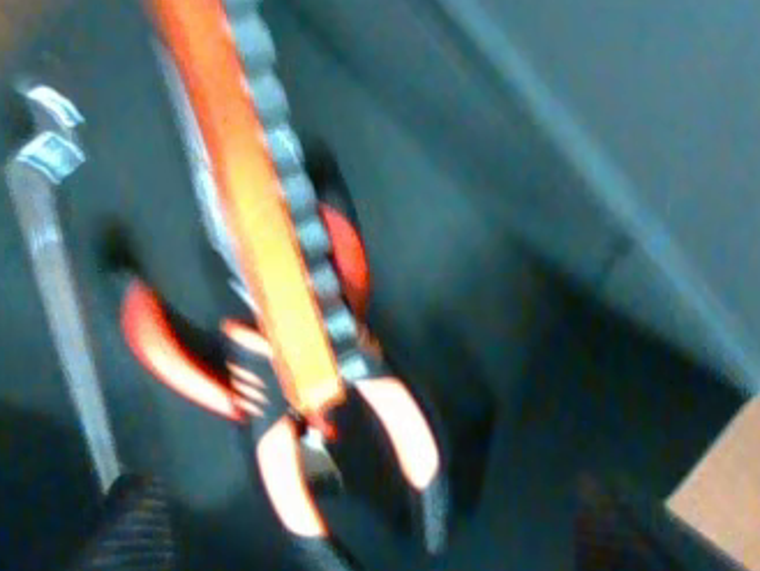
Operator: Viewing this photo upside down, on which side of the hex key at (63, 292) does the pliers at (306, 405) appear: left or right?
Robot: left
Operator: If a vertical line swept across the image from right to left, which would it hit last: the pliers at (306, 405) or the hex key at (63, 292)?
Robot: the hex key
